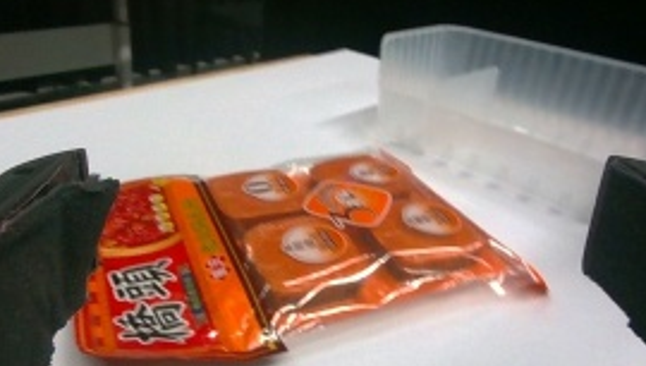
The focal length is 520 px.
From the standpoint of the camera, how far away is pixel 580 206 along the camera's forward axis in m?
0.40

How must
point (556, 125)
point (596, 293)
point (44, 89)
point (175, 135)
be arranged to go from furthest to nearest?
point (44, 89), point (556, 125), point (175, 135), point (596, 293)

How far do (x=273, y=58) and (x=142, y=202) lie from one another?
1.46 m

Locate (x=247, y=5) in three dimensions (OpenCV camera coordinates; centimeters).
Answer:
(-30.0, -70.2, 201.3)

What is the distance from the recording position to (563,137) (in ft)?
1.67

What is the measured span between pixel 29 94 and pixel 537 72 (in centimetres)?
215.2

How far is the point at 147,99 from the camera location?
0.54 metres

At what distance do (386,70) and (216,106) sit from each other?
0.18 meters

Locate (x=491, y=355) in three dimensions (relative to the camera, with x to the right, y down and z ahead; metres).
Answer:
(0.085, 0.087, 0.272)

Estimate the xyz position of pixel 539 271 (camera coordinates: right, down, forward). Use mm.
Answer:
(136, 56, 340)

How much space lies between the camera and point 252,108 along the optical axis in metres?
0.54

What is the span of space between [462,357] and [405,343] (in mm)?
29

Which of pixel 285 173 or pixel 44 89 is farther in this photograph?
pixel 44 89

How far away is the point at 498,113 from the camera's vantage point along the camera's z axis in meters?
0.55

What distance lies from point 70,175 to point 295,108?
1.573 feet

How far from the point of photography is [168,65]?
2581mm

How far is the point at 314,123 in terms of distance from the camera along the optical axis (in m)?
0.53

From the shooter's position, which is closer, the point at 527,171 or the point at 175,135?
the point at 527,171

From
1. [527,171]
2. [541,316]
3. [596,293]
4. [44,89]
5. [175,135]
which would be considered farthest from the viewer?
[44,89]

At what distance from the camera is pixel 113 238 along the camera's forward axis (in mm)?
305

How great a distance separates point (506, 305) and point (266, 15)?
5.139 feet

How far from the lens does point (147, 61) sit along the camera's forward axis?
8.162 feet

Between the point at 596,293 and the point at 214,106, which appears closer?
the point at 596,293
